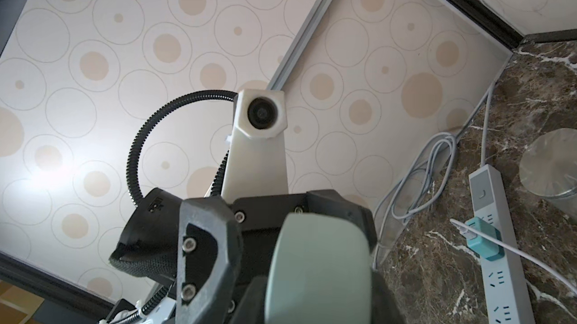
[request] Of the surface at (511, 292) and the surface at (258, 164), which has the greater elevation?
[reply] surface at (258, 164)
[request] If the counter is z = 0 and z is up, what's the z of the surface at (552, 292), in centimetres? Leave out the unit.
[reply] 0.0
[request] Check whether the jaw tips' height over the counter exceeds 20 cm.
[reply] Yes
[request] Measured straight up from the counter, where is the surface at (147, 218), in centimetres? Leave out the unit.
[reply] 45.0
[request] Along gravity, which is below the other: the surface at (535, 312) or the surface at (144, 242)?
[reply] surface at (535, 312)
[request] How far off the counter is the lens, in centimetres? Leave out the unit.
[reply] 41.5
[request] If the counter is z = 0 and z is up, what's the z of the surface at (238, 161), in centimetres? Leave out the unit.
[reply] 41.1
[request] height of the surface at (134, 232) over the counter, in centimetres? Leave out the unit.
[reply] 45.3
